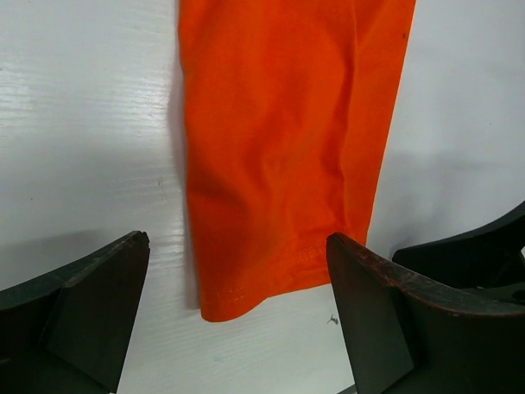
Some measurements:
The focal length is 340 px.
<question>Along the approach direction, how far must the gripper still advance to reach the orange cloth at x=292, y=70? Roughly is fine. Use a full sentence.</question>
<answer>The approach depth from the fingertips to the orange cloth at x=292, y=70 is about 11cm.</answer>
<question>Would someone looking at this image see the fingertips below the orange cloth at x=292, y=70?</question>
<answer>Yes.</answer>
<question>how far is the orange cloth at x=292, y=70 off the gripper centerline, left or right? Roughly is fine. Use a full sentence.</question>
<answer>The off-center distance of the orange cloth at x=292, y=70 from the gripper centerline is 3cm right.</answer>
